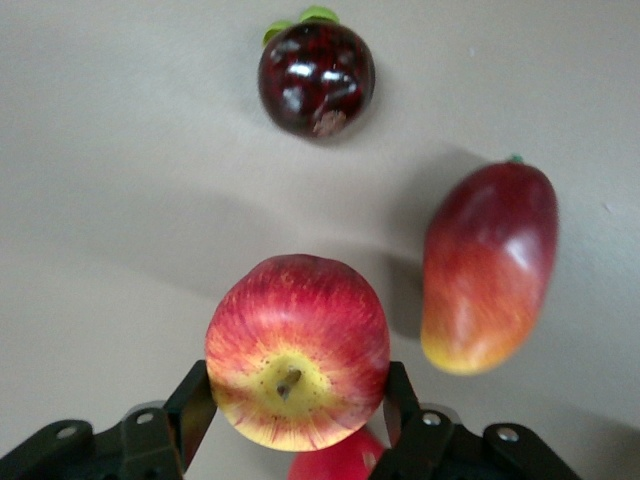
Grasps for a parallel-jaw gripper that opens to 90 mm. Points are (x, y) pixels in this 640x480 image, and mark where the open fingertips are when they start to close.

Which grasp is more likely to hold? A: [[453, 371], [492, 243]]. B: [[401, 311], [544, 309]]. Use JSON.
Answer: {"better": "B", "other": "finger_hits_object"}

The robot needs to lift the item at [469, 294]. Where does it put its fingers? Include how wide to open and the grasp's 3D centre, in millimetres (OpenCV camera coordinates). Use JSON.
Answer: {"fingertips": [[400, 243], [554, 278]], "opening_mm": 88, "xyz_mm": [87, 10, 217]}

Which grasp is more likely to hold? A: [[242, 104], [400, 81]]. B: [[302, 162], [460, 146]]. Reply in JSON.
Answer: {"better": "A", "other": "slips"}

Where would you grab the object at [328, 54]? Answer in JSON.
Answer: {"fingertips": [[253, 122], [387, 48]]}

